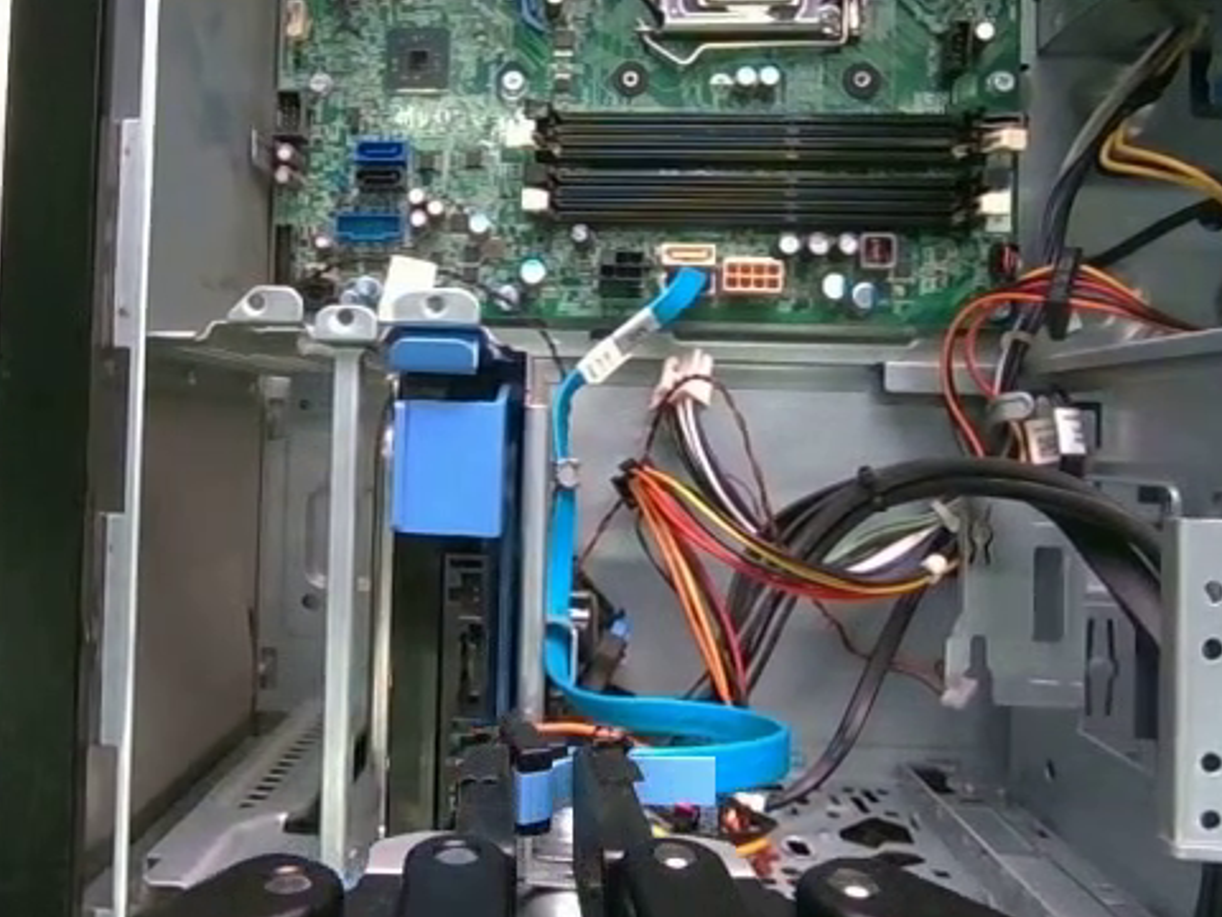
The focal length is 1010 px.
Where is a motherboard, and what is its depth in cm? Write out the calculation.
Pixel: (619, 31)
Opposite edges: (282, 48), (1020, 54)
Apparent span = √((1020 − 282)² + (54 − 48)²) = 738 px
True span ≈ 24.6 cm
Distance from the camera = focal length × true span / apparent span = 1010 × 24.6 / 738 = 33.7 cm
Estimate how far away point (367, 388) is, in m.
0.209
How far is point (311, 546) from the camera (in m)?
0.359
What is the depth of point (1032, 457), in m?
0.293
